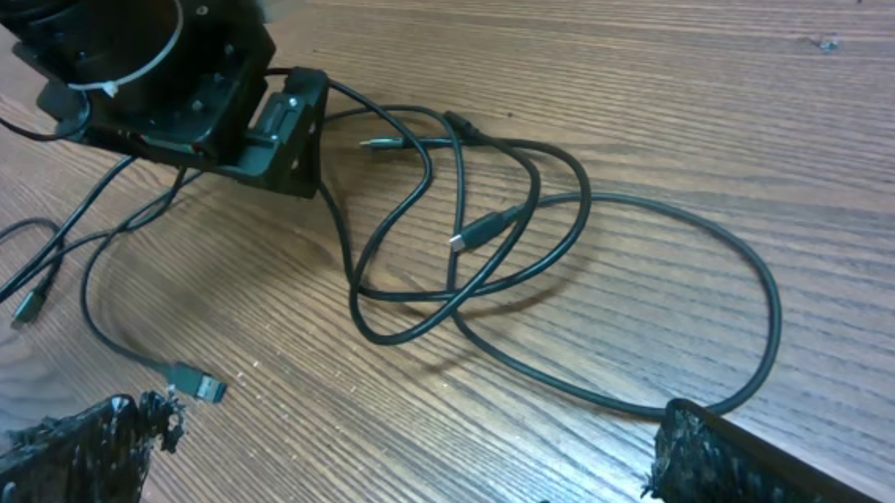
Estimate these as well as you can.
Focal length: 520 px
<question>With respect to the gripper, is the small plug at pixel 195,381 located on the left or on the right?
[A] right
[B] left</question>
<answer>B</answer>
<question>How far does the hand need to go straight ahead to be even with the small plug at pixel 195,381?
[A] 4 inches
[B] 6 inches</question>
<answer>B</answer>
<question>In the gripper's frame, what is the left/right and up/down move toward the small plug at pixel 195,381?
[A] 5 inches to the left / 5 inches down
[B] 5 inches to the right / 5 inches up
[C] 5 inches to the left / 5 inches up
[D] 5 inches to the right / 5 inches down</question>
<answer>A</answer>
